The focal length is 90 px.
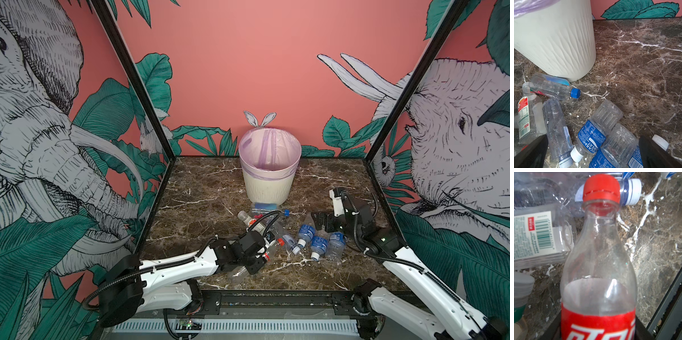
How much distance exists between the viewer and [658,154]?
6.7cm

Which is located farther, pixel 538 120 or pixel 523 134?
pixel 538 120

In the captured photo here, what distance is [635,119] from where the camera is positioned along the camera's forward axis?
0.917ft

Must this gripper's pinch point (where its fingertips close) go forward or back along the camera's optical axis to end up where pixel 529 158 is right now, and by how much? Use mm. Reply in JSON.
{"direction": "back", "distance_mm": 28}

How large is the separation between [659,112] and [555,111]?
304mm

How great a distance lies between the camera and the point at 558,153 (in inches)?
8.83

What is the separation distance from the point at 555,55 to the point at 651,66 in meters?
0.312

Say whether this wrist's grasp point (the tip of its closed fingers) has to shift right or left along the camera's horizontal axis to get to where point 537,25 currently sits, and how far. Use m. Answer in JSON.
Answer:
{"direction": "left", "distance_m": 0.099}

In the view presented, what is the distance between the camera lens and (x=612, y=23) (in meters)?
0.466

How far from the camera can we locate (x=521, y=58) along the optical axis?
0.461m

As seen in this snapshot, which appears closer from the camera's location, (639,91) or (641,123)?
(641,123)

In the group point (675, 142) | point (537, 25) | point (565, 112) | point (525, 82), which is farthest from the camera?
point (525, 82)

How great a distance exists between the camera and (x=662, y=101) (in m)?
0.291

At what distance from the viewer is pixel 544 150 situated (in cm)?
8.4

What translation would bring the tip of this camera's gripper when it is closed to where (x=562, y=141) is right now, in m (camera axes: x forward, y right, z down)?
(0.144, -0.086, 0.087)

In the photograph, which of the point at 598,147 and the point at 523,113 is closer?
the point at 598,147

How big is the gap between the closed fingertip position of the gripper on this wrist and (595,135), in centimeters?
14.1

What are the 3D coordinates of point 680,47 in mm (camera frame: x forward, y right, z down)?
(359, 292, -121)

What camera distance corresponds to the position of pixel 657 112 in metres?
0.279

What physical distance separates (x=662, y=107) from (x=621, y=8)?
0.448 metres

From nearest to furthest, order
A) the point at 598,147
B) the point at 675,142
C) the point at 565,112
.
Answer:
the point at 598,147 → the point at 675,142 → the point at 565,112

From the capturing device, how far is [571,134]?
287 mm

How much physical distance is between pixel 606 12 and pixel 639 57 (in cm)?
29.9

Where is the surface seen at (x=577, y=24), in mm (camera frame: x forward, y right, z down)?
(208, -45, -122)

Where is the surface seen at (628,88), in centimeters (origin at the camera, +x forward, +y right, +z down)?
(32.1, 10.0, 1.3)

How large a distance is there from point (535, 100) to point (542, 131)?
0.104m
